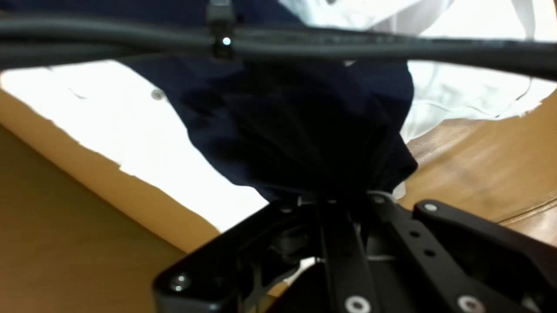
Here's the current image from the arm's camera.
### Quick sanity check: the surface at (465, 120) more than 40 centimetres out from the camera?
no

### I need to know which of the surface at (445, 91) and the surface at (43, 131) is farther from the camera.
the surface at (43, 131)

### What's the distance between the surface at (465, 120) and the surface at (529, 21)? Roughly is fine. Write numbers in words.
eleven centimetres

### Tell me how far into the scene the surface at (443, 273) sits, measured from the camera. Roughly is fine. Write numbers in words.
eight centimetres

